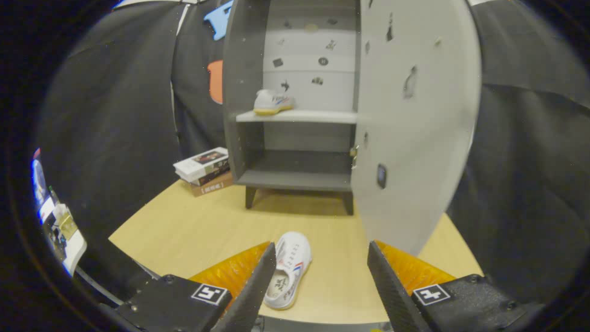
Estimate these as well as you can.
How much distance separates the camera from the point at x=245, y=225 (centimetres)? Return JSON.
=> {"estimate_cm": 55.8}
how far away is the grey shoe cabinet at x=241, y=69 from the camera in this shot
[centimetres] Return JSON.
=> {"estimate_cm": 50.1}
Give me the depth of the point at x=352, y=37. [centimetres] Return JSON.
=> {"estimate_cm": 57.2}
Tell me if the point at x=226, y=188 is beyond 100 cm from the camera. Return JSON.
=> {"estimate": false}
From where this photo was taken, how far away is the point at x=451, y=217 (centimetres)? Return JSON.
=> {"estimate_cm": 96.5}
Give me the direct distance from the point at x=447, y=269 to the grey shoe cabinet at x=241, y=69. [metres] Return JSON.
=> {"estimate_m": 0.829}
